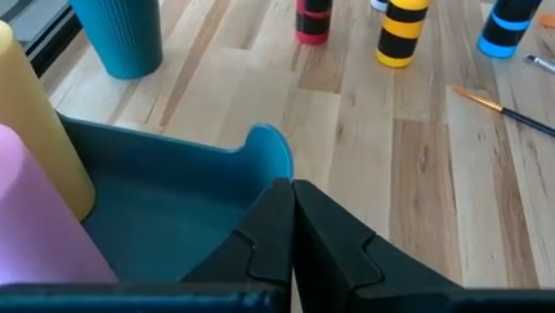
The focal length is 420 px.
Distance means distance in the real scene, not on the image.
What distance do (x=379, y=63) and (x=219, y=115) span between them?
157 mm

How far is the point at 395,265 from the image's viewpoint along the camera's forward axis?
0.065 meters

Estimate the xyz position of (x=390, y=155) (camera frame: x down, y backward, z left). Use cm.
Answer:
(-0.1, -32.0, -8.5)

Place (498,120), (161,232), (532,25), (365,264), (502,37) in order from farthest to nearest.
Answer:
(532,25) > (502,37) > (498,120) > (161,232) > (365,264)

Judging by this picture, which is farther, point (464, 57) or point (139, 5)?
point (464, 57)

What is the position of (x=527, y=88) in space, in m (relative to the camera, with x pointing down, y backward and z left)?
(-0.059, -0.368, -0.215)

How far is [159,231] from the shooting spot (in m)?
0.274

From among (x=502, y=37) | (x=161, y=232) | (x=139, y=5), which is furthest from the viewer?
(x=502, y=37)

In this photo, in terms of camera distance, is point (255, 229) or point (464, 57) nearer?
point (255, 229)

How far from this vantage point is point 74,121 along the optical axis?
0.265 metres

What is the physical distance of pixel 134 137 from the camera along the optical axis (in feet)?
0.860

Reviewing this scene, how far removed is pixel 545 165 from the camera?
31.6 cm

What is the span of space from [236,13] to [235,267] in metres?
0.414

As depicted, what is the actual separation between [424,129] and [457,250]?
0.338 feet

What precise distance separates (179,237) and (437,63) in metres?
0.277

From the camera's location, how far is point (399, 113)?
348 mm

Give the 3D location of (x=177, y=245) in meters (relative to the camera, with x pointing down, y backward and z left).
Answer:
(0.057, -0.268, 0.065)

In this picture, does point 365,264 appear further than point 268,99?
No

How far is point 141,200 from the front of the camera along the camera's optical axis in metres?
0.288

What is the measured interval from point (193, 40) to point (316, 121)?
0.160 m

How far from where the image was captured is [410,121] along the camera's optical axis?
34.1 centimetres

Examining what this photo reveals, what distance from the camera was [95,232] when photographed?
272mm

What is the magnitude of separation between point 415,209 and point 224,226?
13.0cm
